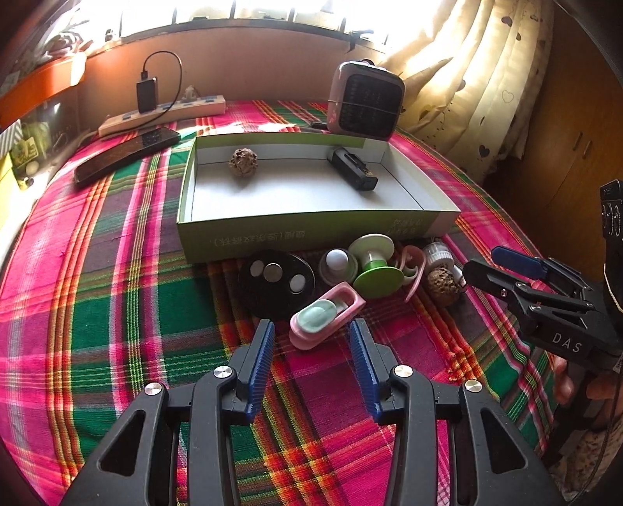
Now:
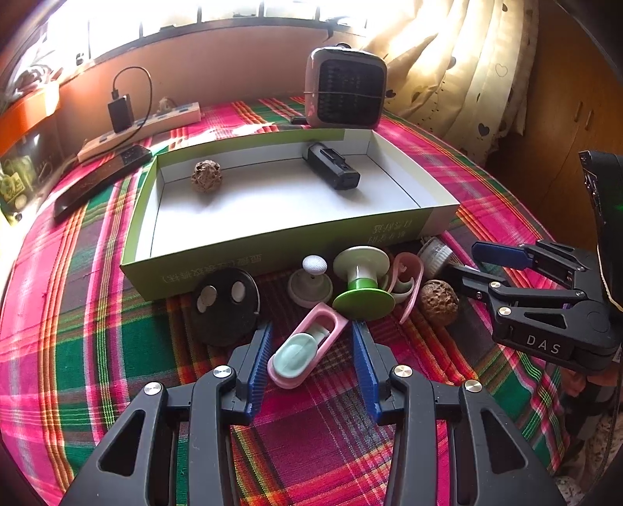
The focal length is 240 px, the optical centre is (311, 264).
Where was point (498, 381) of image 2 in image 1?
[490, 359]
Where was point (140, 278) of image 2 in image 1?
[190, 239]
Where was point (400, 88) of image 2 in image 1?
[410, 105]
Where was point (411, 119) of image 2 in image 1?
[417, 135]
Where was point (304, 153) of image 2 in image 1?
[329, 155]
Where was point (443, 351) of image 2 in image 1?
[445, 327]
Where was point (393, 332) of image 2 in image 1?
[404, 308]
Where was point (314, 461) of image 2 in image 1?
[345, 411]
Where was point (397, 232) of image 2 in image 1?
[409, 229]
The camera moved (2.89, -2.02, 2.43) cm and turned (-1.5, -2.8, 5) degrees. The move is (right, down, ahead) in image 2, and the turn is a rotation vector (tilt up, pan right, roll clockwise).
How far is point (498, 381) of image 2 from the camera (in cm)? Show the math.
In image 1: (490, 359)
Lens distortion: too large to triangulate
Depth ≈ 11.0 cm
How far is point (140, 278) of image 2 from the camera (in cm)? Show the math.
In image 1: (190, 239)
Lens distortion: too large to triangulate
Depth ≈ 10.6 cm
